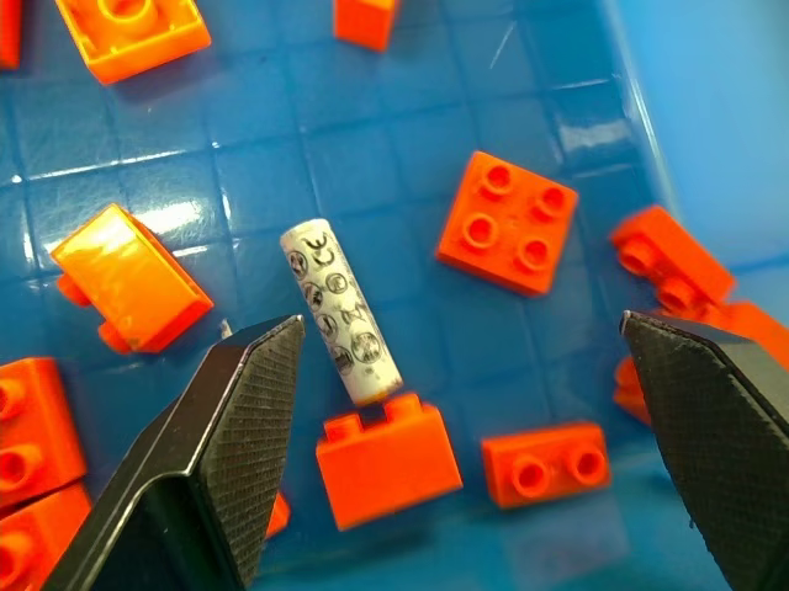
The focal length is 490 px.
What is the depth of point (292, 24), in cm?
14.9
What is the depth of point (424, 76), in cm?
15.0
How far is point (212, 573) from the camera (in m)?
0.063
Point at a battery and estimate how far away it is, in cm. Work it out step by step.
Pixel: (340, 310)
Endpoints: (300, 225), (381, 398)
Size in pixels = sqrt((381 - 300)^2 + (398 - 225)^2) = 191 px
Real size ≈ 5.0 cm
Depth = focal length * real size / size in pixels = 490 * 5.0 / 191 = 12.8 cm
